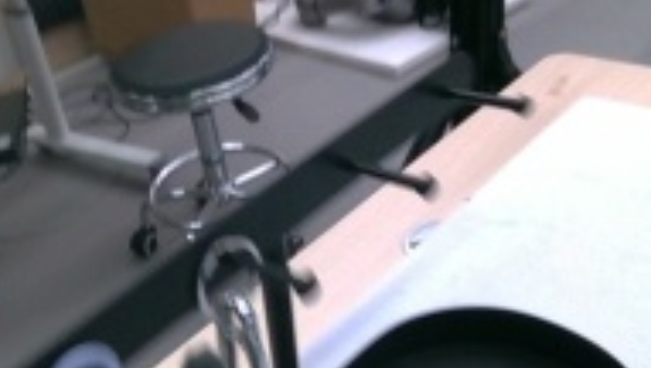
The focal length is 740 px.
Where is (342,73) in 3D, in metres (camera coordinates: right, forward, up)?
(0.044, 2.281, 0.333)

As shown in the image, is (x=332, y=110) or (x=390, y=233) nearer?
(x=390, y=233)

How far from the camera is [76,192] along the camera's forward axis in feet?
6.06

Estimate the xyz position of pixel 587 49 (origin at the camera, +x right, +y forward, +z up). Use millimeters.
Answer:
(740, 2231, 382)

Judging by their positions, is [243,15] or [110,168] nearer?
[110,168]

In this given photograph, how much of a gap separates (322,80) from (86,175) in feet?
2.52

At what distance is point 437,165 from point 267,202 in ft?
1.33

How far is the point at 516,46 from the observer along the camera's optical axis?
2302mm

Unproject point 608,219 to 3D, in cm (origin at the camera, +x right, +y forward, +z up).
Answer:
(19.7, 54.5, -2.6)

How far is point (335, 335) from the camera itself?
1.544 ft

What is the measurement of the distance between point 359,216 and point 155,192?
1.06 meters

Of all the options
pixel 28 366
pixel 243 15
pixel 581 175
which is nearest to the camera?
pixel 28 366

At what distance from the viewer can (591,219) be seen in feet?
1.79

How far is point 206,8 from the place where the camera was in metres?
2.18

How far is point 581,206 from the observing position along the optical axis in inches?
22.06

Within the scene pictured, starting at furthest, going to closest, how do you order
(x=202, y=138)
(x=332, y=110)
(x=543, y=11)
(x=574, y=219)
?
(x=543, y=11) > (x=332, y=110) > (x=202, y=138) > (x=574, y=219)

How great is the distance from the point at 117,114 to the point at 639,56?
1.49 m

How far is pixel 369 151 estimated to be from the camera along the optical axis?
302 millimetres

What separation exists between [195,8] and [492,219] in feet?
5.74

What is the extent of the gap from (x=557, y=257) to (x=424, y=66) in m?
1.79

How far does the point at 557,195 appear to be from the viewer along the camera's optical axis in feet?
1.88

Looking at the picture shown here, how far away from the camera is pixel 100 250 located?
5.367 ft

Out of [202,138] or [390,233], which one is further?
[202,138]
